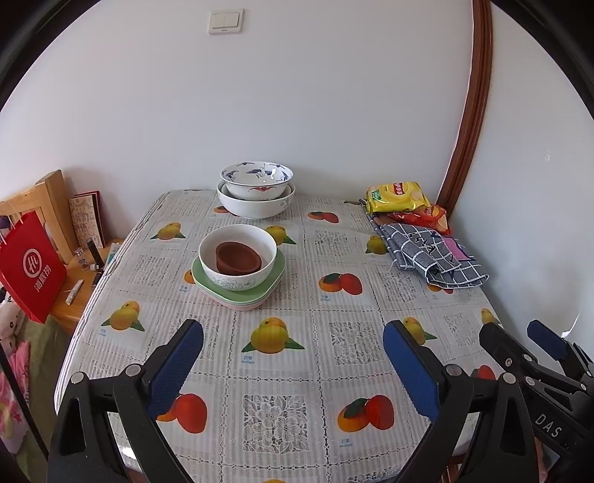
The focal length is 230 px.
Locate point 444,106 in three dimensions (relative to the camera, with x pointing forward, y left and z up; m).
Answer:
(0.512, -0.506, 0.509)

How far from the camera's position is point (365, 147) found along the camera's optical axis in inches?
24.31

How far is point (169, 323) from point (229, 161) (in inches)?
19.29

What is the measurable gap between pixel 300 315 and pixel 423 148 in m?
0.686

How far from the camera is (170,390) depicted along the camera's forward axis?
7.1cm

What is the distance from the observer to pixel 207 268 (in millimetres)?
311

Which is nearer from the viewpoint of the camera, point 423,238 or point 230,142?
point 423,238

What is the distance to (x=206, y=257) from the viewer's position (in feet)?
1.107

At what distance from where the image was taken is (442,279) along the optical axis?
0.435 m

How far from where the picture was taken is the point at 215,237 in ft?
1.198

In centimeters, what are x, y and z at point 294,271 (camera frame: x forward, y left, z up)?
(43.0, -0.2, -2.5)

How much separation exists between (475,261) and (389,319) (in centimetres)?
34.5

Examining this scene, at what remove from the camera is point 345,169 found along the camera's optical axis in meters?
0.660

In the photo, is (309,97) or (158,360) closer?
(158,360)

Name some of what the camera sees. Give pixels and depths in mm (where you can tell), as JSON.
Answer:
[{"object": "fruit-print tablecloth", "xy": [286, 372], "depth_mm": 281}, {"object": "red snack bag", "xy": [429, 216], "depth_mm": 579}, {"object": "green plate", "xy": [277, 275], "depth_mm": 362}, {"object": "small brown bowl", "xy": [238, 256], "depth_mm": 352}, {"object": "wooden chair", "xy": [48, 201]}, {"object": "larger white bowl", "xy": [256, 208], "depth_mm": 493}]

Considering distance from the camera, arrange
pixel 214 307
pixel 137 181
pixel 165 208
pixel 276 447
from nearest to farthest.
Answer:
pixel 276 447
pixel 214 307
pixel 165 208
pixel 137 181

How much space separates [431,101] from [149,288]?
0.916m

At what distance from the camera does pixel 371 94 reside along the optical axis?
0.510m
